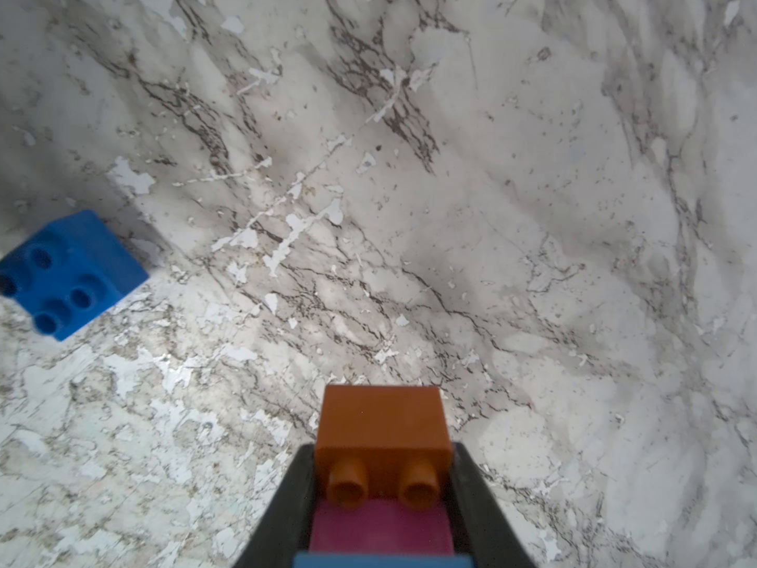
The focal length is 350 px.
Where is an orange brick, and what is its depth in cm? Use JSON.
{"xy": [382, 446], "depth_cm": 7.5}
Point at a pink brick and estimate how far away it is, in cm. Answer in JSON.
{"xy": [378, 529], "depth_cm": 7.2}
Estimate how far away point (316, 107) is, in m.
0.15
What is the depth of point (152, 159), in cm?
13.7
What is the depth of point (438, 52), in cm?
15.4
